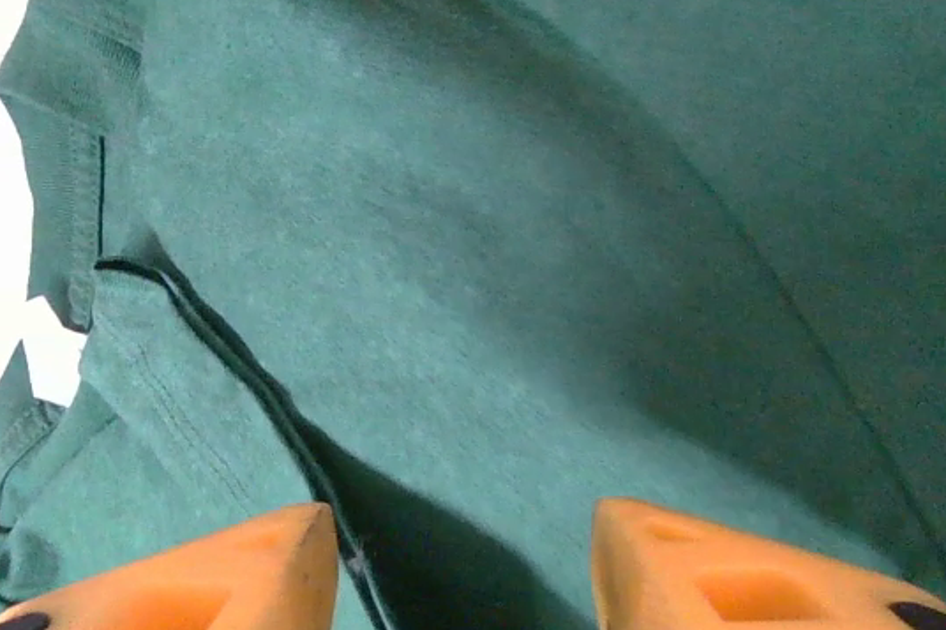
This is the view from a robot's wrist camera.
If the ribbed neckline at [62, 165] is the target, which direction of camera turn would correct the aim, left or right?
left
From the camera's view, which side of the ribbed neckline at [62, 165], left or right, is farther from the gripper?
left
